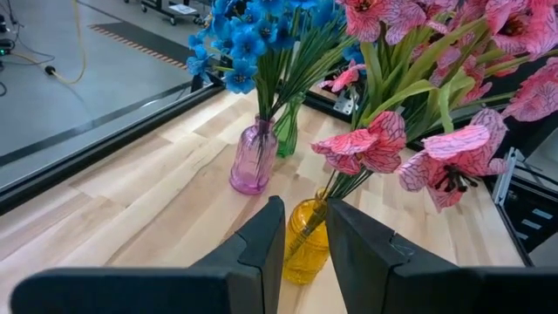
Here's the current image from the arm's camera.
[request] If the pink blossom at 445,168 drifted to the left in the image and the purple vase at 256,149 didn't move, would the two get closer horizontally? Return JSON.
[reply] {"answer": "yes"}
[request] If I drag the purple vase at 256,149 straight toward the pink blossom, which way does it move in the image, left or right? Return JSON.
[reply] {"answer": "right"}
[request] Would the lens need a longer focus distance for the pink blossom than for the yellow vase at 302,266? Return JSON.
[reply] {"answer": "no"}
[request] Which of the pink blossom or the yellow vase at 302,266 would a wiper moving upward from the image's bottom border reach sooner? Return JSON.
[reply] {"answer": "the yellow vase"}
